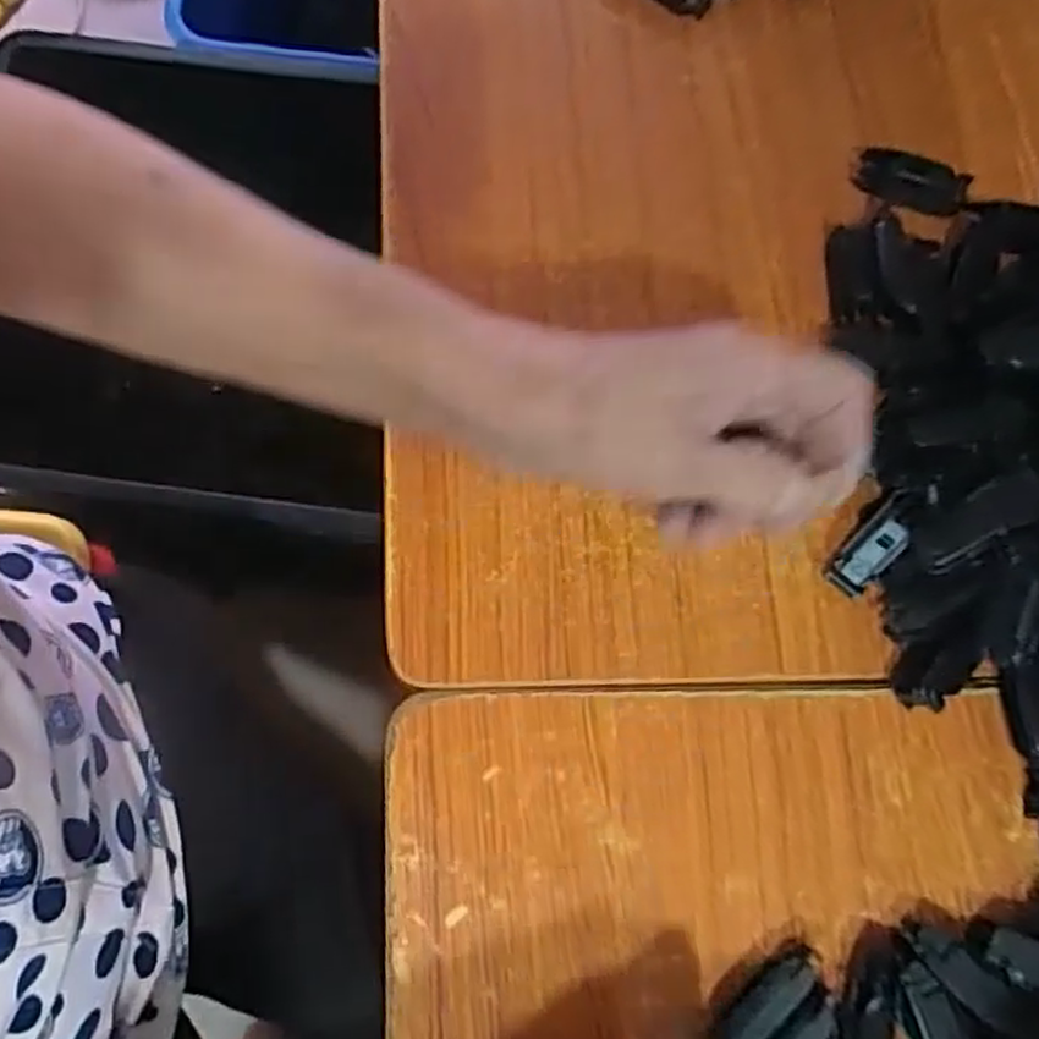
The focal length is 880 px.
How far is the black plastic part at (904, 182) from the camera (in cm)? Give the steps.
Edges: (853, 166), (967, 197)
True size ~ 5.5 cm
Size in pixels = sqrt((967 - 853)**2 + (197 - 166)**2) = 118 px
Depth = focal length * true size / size in pixels = 880 * 5.5 / 118 = 41.0 cm
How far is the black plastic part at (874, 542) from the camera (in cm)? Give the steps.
Edges: (910, 491), (842, 591)
True size ~ 4.8 cm
Size in pixels = sqrt((910 - 842)**2 + (591 - 491)**2) = 121 px
Depth = focal length * true size / size in pixels = 880 * 4.8 / 121 = 34.9 cm
